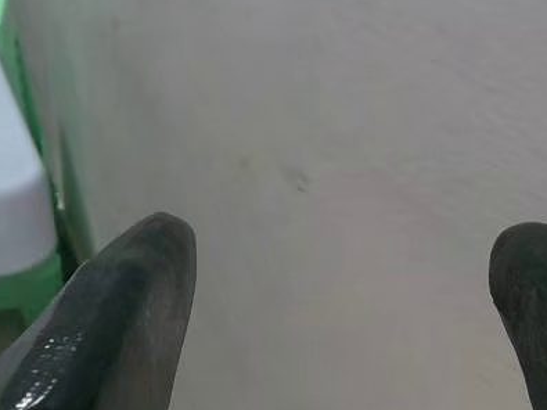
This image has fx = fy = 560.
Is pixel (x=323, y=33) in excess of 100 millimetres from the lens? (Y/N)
Y.
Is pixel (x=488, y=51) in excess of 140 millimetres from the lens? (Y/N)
Y.
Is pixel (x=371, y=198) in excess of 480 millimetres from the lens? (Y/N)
N.
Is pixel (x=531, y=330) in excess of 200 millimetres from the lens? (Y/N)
N.
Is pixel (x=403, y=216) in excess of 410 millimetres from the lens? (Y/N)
N.
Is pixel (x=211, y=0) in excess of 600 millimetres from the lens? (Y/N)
N.
